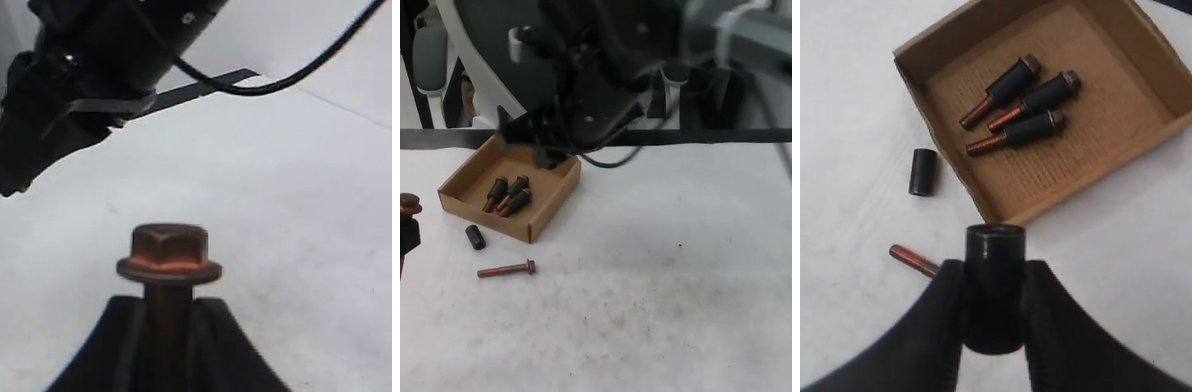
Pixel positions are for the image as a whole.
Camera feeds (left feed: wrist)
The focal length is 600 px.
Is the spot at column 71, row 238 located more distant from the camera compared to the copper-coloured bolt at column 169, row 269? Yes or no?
yes

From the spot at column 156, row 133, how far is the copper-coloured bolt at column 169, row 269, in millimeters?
Around 643 millimeters.

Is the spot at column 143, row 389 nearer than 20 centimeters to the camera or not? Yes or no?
yes

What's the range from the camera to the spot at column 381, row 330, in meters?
Looks like 0.510 meters.

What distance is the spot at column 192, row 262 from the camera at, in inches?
4.4 inches, roughly.

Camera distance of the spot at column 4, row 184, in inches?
12.2 inches, roughly.

